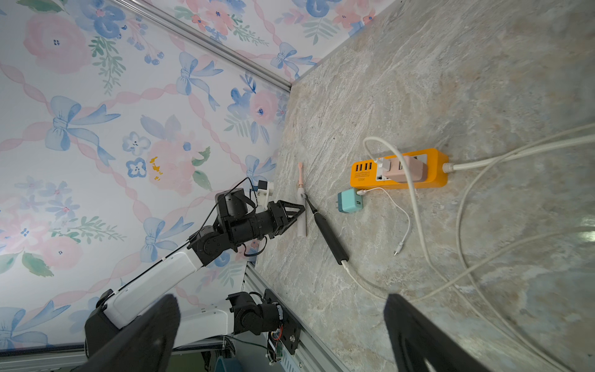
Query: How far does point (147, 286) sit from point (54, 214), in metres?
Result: ~0.422 m
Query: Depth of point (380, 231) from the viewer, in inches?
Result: ~14.9 in
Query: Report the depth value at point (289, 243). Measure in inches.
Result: ~24.8 in
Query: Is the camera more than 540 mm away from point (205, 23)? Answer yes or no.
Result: yes
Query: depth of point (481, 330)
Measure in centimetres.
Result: ~24.3 cm
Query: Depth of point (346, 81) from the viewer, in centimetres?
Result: ~55.8 cm
